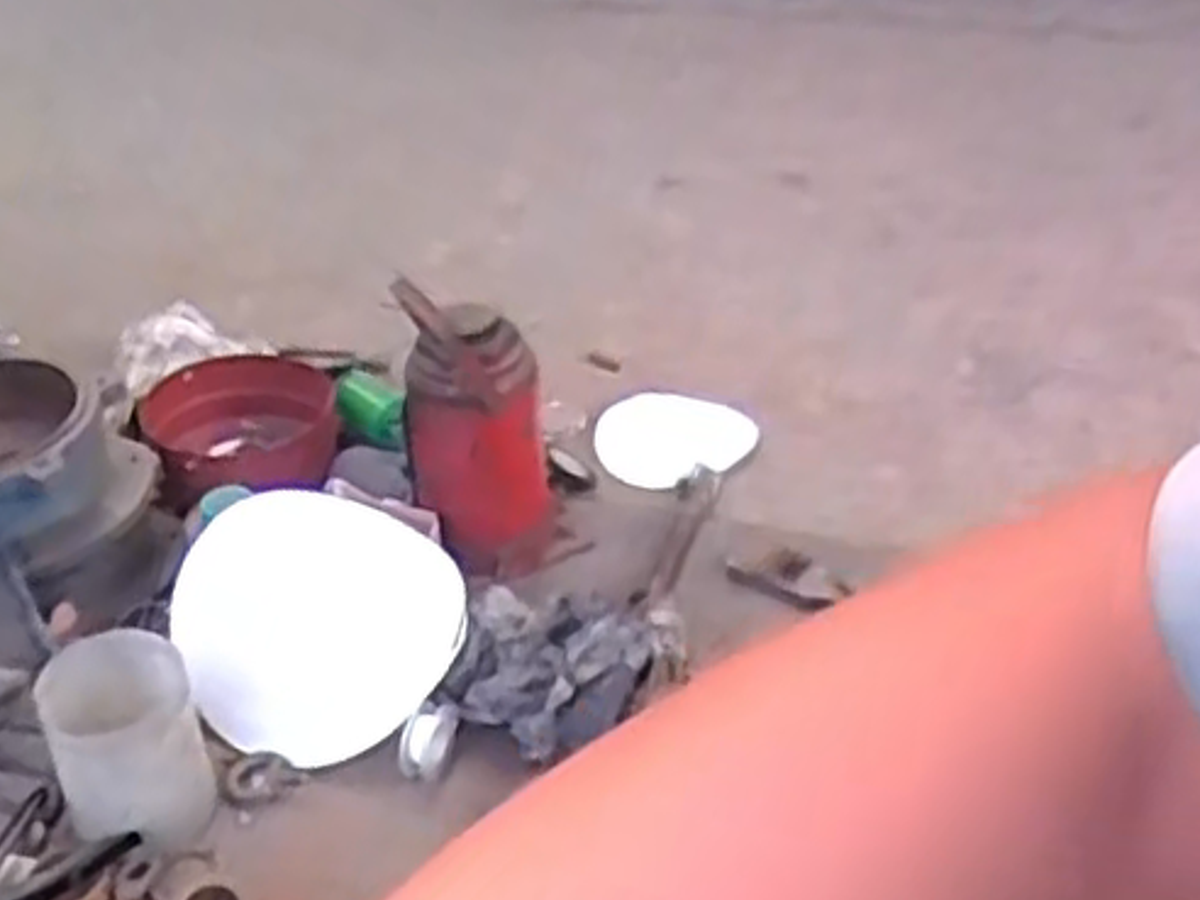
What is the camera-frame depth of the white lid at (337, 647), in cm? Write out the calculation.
Opposite edges: (169, 630), (466, 630)
Physical span across the view ≈ 26.2 cm
Span in pixels = 466 - 169 = 297 px
Focal length ≈ 1480 px
Depth = focal length · physical span / span in pixels = 1480 · 26.2 / 297 = 130.6 cm
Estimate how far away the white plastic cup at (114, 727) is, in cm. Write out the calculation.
Opposite edges: (96, 633), (162, 853)
Physical span across the view ≈ 17.5 cm
Span in pixels = √((162 - 96)² + (853 - 633)²) = 230 px
Depth = focal length · physical span / span in pixels = 1480 · 17.5 / 230 = 112.6 cm
